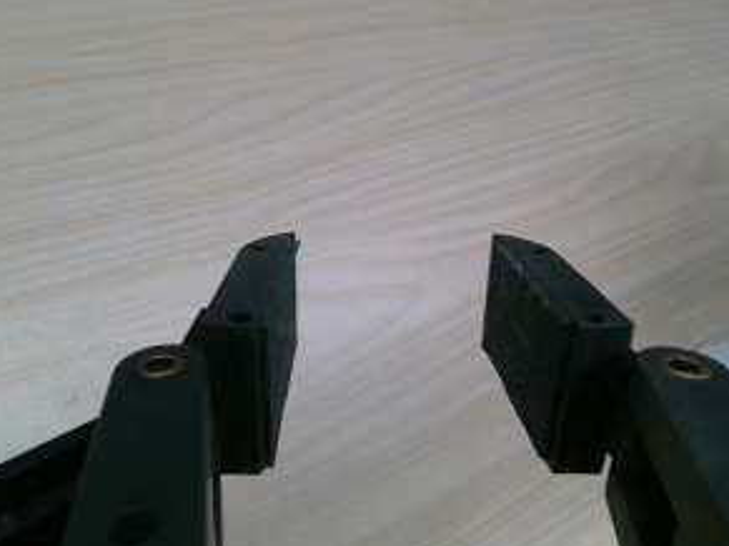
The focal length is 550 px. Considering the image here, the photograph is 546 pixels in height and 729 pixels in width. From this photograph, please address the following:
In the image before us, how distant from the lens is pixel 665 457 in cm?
6.4

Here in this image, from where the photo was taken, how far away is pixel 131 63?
0.27 m

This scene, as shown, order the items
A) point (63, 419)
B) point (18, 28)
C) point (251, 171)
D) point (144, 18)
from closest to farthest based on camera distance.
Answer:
1. point (63, 419)
2. point (251, 171)
3. point (18, 28)
4. point (144, 18)

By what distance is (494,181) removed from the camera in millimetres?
281

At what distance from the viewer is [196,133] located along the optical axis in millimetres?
253

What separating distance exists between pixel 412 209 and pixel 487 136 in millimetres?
78

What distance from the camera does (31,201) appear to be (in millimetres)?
212

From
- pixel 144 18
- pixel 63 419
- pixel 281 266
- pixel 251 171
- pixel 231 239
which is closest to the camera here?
pixel 281 266

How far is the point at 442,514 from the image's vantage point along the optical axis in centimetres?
17.8

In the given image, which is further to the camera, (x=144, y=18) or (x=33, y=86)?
(x=144, y=18)

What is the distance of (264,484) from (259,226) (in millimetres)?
106

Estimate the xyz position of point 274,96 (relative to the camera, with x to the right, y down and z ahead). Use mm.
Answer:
(-47, -91, 282)

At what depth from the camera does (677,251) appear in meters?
0.28

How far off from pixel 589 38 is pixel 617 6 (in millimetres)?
75

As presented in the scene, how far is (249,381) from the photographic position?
0.08 metres

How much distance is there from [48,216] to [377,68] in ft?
0.63

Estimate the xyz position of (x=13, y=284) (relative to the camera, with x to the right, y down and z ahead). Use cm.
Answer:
(-12.5, 0.4, 19.1)

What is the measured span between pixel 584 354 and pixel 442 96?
0.26m

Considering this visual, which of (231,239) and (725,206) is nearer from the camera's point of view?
(231,239)

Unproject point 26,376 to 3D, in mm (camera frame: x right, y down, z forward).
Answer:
(-110, 34, 173)

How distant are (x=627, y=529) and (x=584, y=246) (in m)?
0.21

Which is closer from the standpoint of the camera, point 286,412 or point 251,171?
point 286,412

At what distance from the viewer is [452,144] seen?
29.0 cm
